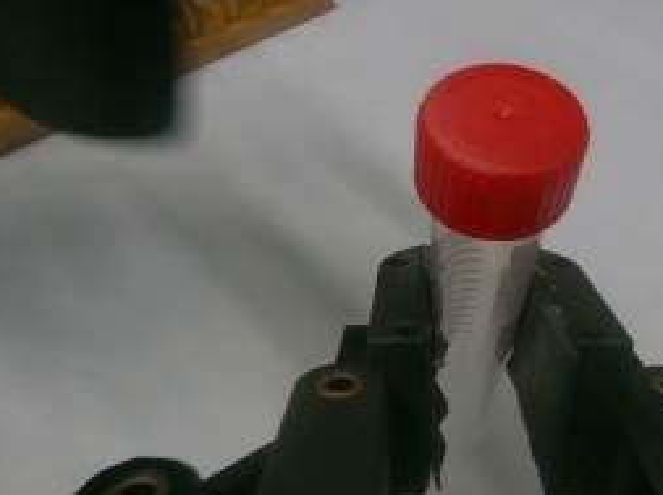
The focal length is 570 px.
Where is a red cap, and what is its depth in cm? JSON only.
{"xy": [501, 127], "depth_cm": 5.7}
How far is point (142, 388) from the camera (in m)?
0.229
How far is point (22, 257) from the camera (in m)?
0.274
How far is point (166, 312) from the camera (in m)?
0.252
